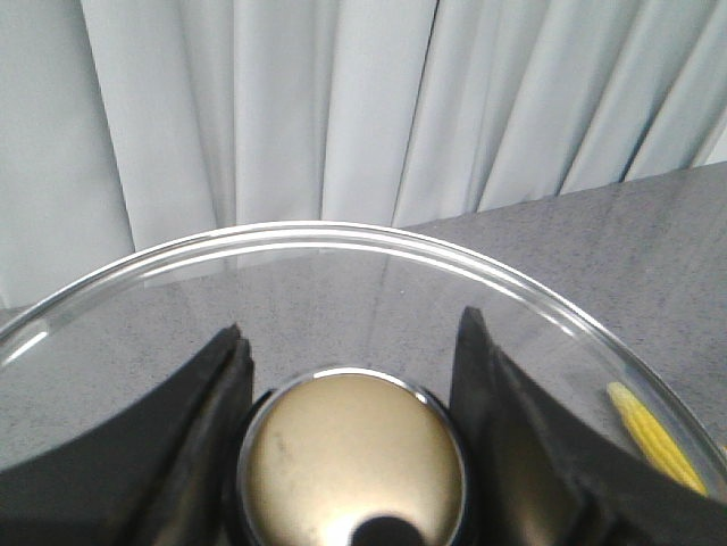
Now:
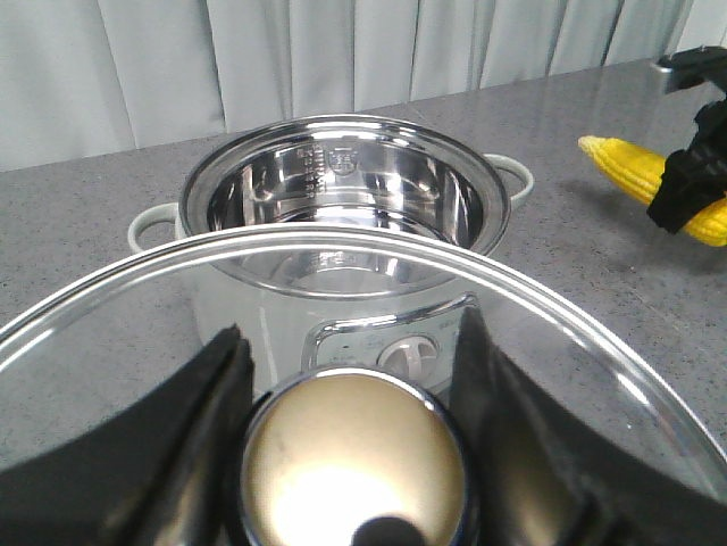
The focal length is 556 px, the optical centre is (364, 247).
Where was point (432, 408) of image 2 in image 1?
moved
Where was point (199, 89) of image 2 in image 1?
[99, 233]
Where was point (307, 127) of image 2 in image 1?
hidden
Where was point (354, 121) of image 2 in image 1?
hidden
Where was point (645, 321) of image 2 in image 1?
out of view
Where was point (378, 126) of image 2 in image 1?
hidden
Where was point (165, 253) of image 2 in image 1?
moved
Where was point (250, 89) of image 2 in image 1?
[176, 229]
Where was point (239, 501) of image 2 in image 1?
on the gripper
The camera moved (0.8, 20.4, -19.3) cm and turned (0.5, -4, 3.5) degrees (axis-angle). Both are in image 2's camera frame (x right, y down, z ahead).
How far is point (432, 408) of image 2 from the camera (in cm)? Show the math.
In image 1: it moved, so can't triangulate
Depth ≈ 10.3 cm
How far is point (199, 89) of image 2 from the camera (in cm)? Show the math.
In image 1: (99, 233)
Lens distortion: small
Corrected for the turn = (99, 233) rotated by (-0.5, 4, -3.5) degrees = (145, 253)
Disparity in y = 253 - 89 = 164 px
Pixels from centre = 253 - 247 = 6 px
Depth = (focal length · move down - pixels from centre · move ahead) / disparity = (556 · 20.4 - 6 · (-19.3)) / 164 = (11342.4 - (-115.8)) / 164 = 11458.2 / 164 = 69.9 cm
